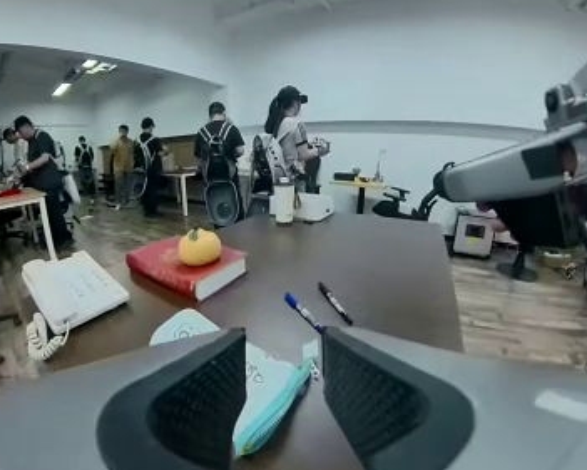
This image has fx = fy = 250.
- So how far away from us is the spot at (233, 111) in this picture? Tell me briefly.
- Roughly 3.6 metres from the viewpoint.
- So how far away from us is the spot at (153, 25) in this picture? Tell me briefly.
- Roughly 2.2 metres from the viewpoint.
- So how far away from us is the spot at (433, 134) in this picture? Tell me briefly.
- Roughly 2.7 metres from the viewpoint.
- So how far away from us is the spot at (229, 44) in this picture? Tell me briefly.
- Roughly 3.3 metres from the viewpoint.
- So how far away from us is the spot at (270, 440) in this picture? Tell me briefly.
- Roughly 0.2 metres from the viewpoint.
